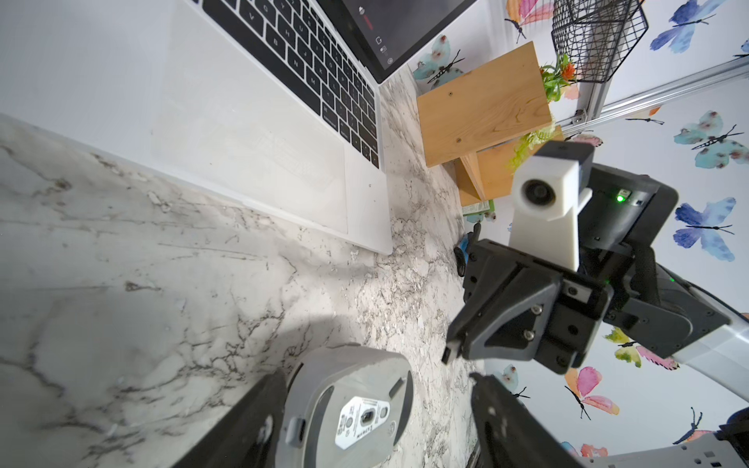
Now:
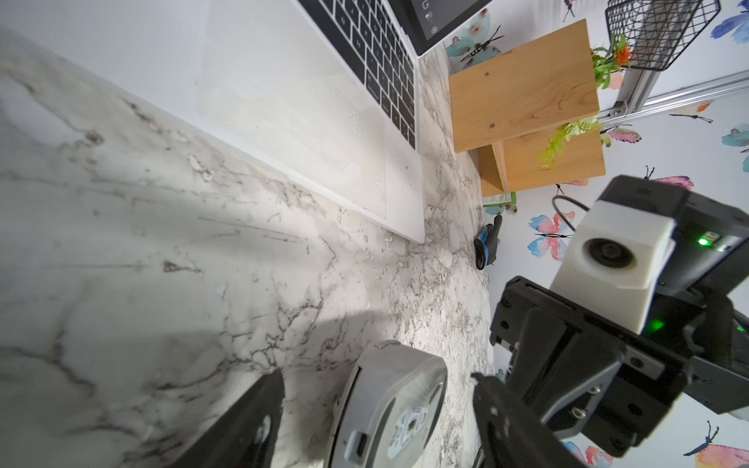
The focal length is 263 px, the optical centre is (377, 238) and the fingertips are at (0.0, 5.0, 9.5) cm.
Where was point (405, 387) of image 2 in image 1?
[346, 377]
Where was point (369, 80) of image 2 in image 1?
[325, 111]
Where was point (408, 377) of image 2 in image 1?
[350, 368]
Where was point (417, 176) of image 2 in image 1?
[382, 192]
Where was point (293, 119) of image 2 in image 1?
[247, 153]
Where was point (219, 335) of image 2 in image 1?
[179, 345]
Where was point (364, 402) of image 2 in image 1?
[302, 392]
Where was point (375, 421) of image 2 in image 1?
[310, 406]
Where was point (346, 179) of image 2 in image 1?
[304, 200]
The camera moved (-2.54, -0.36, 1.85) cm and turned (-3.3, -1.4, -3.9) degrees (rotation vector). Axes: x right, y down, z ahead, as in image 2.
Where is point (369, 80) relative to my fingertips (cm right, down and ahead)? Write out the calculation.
Same point in image 1: (325, 111)
Lens distortion: small
Corrected for the turn = (325, 111) rotated by (3.3, 1.4, 3.9) degrees = (340, 89)
Parallax in x = 340 - 369 = -29 px
Pixels from centre = 340 - 377 = -37 px
Depth = (focal length * move right - pixels from centre * move ahead) / parallax = (263 * (-2.54) - (-37) * 1.85) / (-29) = (-668.02 - (-68.45)) / (-29) = -599.57 / (-29) = 20.7 cm
Right of the camera: about -0.7 cm
Down from the camera: about -11.7 cm
From the fingertips = (right, down, depth) - fingertips = (-0.7, -11.7, 20.7) - (0.0, 5.0, 9.5) = (-0.7, -16.7, 11.2) cm
Is that point where the fingertips would close? no
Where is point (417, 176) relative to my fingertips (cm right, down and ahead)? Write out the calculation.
Same point in image 1: (382, 192)
Lens distortion: small
Corrected for the turn = (382, 192) rotated by (3.3, 1.4, 3.9) degrees = (392, 177)
Parallax in x = 392 - 417 = -25 px
Pixels from centre = 392 - 377 = 15 px
Depth = (focal length * move right - pixels from centre * move ahead) / parallax = (263 * (-2.54) - 15 * 1.85) / (-25) = (-668.02 - 27.75) / (-25) = -695.77 / (-25) = 27.8 cm
Right of the camera: about 4.2 cm
Down from the camera: about -6.1 cm
From the fingertips = (right, down, depth) - fingertips = (4.2, -6.1, 27.8) - (0.0, 5.0, 9.5) = (4.2, -11.1, 18.3) cm
Is that point where the fingertips would close? no
